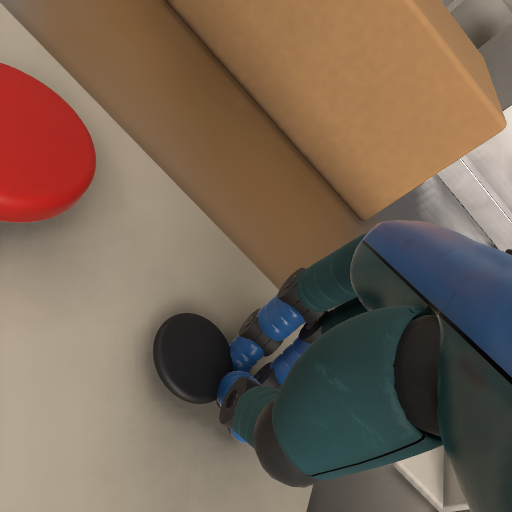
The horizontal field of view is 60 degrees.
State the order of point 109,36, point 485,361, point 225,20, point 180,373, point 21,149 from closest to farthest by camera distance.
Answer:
point 485,361 < point 21,149 < point 180,373 < point 109,36 < point 225,20

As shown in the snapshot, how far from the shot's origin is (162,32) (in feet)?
1.05

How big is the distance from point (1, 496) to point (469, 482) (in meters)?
0.12

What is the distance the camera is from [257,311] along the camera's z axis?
186mm

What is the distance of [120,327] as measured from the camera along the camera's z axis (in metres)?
0.17

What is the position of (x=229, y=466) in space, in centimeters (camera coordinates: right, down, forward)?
(-1.0, 8.0, 17.0)

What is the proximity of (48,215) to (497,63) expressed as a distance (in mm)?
881

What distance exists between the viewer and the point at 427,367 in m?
0.08

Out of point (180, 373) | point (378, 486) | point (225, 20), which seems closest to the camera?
point (180, 373)

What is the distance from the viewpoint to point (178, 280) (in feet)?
0.65

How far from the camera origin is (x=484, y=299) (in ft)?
0.24

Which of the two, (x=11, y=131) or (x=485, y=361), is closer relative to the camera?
(x=485, y=361)

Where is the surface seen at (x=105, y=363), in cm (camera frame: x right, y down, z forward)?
(-5.3, 3.8, 15.7)

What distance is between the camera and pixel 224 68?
1.171ft

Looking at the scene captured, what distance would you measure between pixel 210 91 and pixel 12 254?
214 millimetres

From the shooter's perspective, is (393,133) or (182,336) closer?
(182,336)

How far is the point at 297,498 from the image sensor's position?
0.18m

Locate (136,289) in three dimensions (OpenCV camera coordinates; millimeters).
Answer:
(-48, 14, 181)

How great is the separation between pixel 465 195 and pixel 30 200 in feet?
2.02

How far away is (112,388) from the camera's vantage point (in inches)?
6.07

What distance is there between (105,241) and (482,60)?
0.46 meters

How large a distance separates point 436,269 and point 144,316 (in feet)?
0.39

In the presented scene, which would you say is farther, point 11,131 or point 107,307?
point 107,307
